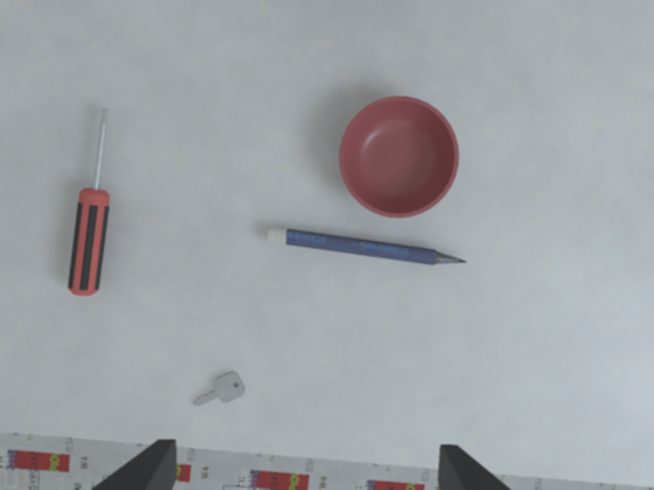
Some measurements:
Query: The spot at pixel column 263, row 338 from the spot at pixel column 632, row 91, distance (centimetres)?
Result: 31.7cm
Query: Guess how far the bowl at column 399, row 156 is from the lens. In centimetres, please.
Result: 35.9cm
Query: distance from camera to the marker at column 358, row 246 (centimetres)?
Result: 35.7cm
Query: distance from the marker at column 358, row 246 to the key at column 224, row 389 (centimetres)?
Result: 14.2cm
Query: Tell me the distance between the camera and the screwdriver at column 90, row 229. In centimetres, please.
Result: 34.0cm
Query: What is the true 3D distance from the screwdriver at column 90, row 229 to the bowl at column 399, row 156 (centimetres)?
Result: 21.4cm
